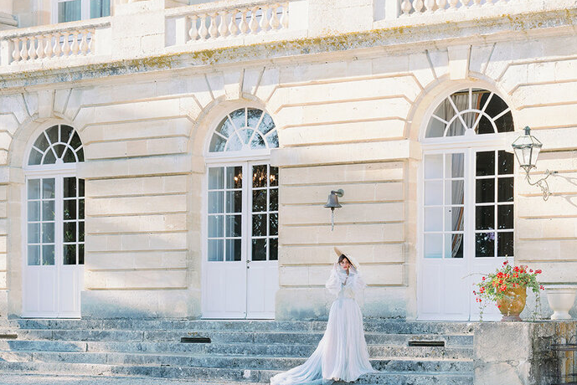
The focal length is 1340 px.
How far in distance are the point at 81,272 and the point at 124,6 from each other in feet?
13.4

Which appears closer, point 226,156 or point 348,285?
point 348,285

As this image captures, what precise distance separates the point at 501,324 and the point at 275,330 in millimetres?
4256

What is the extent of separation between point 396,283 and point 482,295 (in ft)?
4.25

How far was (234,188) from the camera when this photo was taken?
19228mm

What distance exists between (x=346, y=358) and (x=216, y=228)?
4.63 m

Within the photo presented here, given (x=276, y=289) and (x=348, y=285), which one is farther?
(x=276, y=289)

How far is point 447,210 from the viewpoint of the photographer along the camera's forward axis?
17.2m

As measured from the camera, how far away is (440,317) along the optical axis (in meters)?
17.2

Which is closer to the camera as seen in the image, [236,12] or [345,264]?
[345,264]

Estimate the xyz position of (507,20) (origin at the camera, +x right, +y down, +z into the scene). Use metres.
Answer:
(2.65, -2.09, 16.20)

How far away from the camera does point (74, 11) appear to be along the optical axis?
844 inches

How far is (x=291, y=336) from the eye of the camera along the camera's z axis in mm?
17219

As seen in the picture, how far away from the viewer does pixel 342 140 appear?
58.0 feet

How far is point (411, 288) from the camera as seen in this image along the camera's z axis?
56.2 feet

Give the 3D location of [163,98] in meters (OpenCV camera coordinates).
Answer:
(-1.80, -1.36, 19.40)

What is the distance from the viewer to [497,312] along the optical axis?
16.7 metres

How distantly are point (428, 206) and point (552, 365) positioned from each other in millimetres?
3530

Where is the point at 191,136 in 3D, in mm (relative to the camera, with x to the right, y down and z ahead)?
(-1377, -803, 19119)

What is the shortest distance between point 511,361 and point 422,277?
3.33 meters

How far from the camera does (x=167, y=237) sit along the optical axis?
19.3 metres
